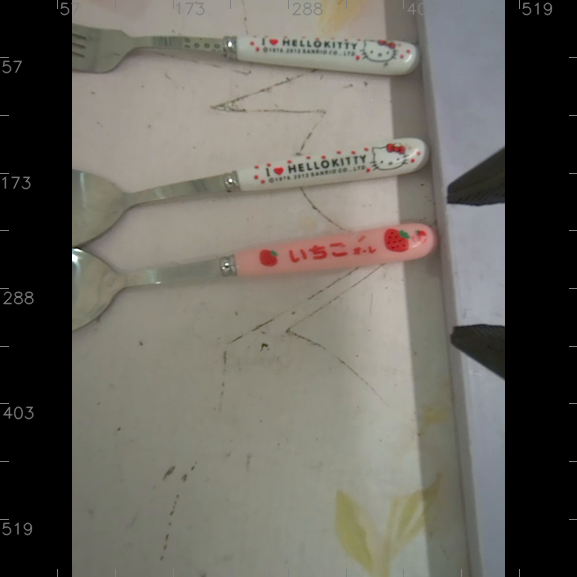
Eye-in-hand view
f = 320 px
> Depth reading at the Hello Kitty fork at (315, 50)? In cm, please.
14 cm
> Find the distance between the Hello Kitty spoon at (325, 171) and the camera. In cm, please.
13 cm
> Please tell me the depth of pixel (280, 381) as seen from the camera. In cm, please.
13 cm
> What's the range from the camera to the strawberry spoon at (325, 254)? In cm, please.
13 cm
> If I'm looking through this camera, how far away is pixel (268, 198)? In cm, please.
14 cm
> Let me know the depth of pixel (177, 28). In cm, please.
14 cm
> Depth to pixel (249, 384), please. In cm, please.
13 cm
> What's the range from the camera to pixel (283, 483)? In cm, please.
13 cm
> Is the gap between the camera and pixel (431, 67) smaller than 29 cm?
Yep
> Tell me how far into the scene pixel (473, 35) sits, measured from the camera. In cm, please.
15 cm
